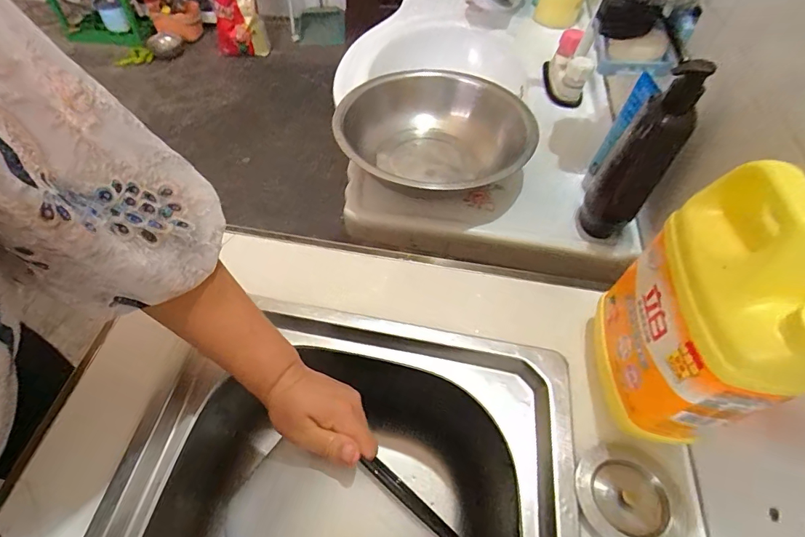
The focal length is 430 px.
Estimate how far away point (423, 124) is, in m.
0.597
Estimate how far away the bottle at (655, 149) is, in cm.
49.2
